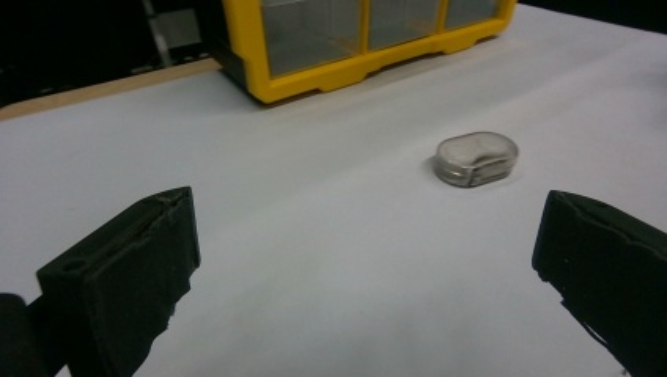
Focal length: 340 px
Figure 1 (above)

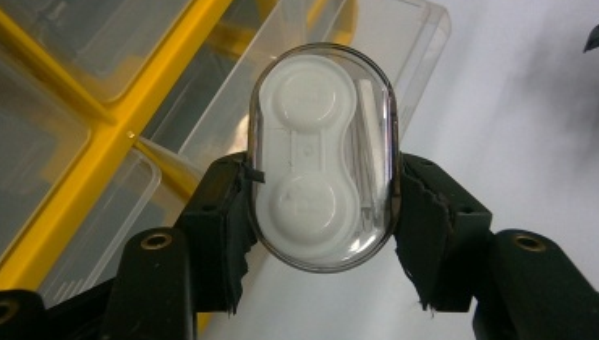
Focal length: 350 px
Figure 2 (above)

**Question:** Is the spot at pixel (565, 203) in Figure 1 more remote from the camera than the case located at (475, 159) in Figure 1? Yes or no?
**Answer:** no

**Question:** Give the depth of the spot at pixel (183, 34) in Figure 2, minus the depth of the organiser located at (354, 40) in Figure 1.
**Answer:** -0.219 m

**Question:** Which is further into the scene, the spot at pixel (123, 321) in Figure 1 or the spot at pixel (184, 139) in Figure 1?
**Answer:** the spot at pixel (184, 139) in Figure 1

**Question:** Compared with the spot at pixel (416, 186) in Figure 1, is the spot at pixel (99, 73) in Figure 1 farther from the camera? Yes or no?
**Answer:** yes

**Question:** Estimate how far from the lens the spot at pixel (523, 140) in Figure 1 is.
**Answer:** 0.296 m

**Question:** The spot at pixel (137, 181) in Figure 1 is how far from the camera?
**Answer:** 0.259 m

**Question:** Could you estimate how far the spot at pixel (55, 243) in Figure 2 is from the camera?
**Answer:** 0.118 m

